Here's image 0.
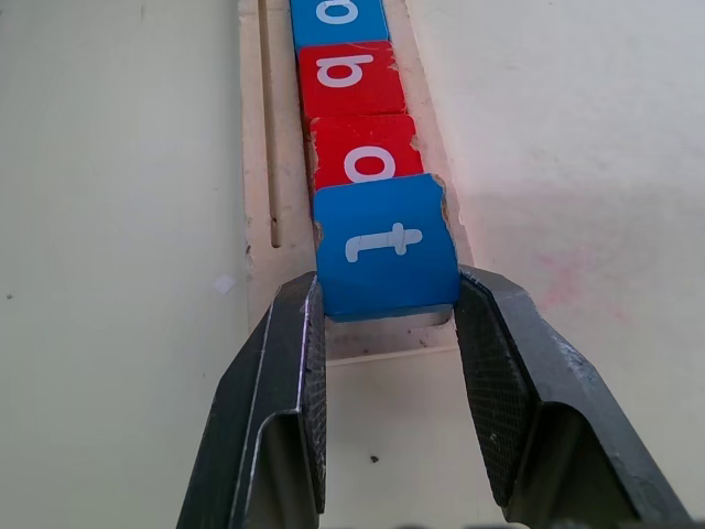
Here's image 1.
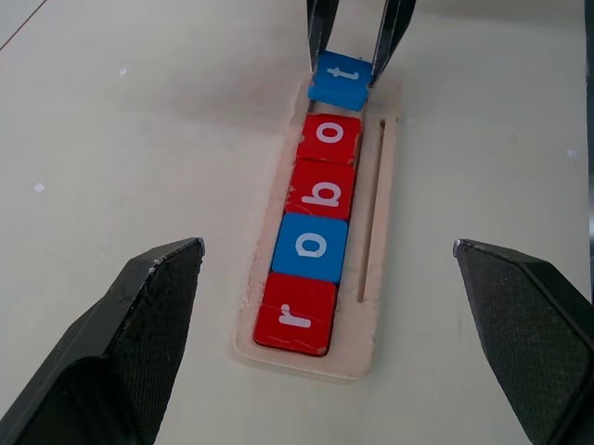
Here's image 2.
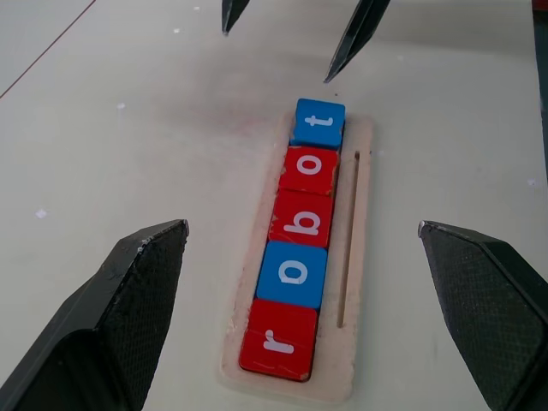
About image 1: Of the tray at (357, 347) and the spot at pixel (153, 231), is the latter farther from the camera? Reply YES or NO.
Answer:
YES.
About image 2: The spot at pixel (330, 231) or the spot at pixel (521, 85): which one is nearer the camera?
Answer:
spot at pixel (330, 231)
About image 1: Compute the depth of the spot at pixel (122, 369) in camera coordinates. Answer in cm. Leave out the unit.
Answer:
6.0
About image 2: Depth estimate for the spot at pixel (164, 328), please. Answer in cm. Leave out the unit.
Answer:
8.3
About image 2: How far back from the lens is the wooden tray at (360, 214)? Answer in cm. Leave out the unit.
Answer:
18.6
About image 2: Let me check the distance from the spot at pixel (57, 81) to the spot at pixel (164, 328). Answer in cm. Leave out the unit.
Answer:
25.7
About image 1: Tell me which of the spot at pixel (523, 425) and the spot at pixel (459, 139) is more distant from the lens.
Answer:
spot at pixel (459, 139)
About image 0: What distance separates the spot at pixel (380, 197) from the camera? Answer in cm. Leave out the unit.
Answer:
10.0
